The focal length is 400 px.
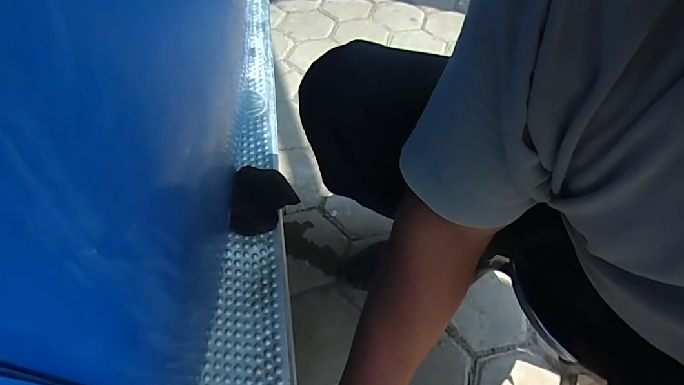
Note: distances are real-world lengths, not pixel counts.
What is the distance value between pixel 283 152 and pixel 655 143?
36.23 inches

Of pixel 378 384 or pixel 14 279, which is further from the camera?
pixel 378 384

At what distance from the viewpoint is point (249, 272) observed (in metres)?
0.679

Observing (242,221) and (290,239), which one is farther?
(290,239)

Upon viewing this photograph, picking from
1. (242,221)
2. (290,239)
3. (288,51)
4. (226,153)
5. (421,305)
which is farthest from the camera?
(288,51)

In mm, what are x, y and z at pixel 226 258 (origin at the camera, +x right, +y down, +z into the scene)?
(-199, 114, 680)

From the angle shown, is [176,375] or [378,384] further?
[176,375]

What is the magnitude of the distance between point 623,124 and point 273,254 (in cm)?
57.4

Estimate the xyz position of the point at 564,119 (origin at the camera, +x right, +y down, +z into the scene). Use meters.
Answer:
(0.130, -0.042, 0.231)

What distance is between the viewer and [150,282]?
0.348 m

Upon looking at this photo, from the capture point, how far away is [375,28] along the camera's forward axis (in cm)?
140.2

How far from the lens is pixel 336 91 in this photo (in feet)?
1.694

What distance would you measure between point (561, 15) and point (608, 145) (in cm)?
7.9

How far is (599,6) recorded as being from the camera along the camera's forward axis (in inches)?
7.42

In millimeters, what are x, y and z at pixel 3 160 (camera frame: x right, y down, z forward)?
(-163, -15, 191)

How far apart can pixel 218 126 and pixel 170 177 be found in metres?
0.150

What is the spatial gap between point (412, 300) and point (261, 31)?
2.854 feet

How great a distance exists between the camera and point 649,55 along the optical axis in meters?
0.189

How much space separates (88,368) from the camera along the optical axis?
0.271m

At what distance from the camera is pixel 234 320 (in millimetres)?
631

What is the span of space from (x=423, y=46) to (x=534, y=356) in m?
1.065

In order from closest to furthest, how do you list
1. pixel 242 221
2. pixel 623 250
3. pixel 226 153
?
pixel 623 250 < pixel 242 221 < pixel 226 153

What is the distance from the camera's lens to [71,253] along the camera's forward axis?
24.2 cm
